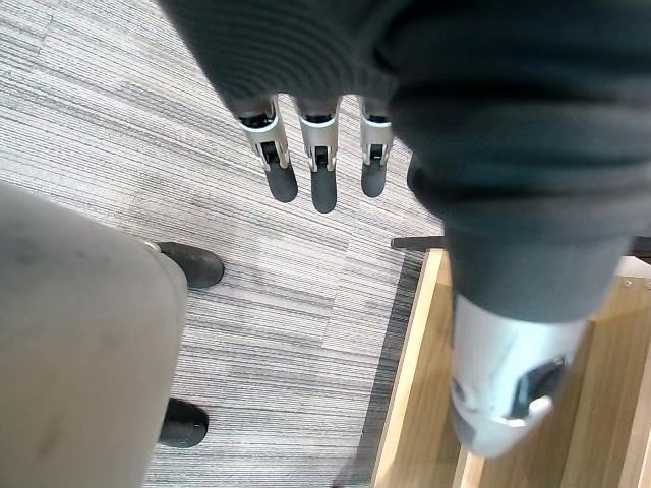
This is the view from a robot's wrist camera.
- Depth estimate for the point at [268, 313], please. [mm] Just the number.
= 570
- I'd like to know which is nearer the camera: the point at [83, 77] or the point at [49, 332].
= point at [49, 332]
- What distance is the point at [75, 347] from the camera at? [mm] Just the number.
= 117
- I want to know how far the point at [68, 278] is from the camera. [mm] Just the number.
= 121
